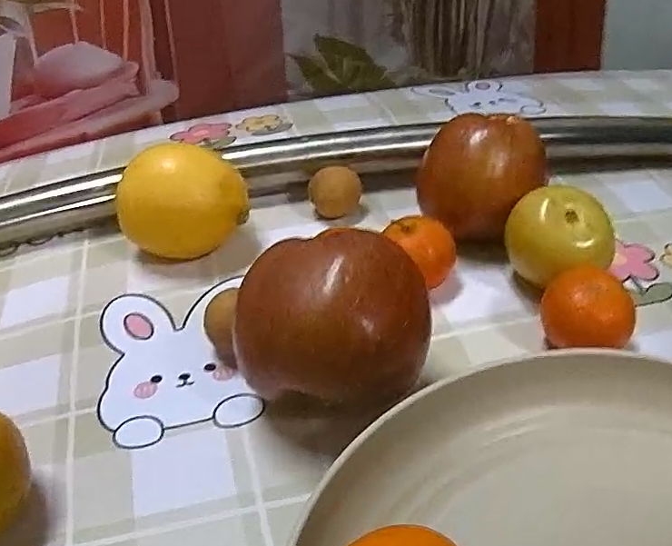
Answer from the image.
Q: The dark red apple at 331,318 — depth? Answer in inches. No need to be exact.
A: 8 in
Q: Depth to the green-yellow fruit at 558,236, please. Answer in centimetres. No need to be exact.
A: 26 cm
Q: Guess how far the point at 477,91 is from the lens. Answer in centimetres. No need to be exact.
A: 49 cm
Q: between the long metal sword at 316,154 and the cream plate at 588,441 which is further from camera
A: the long metal sword
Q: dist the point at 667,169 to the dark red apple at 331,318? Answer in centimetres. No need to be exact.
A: 29 cm
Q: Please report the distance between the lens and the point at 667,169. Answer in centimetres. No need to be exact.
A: 38 cm
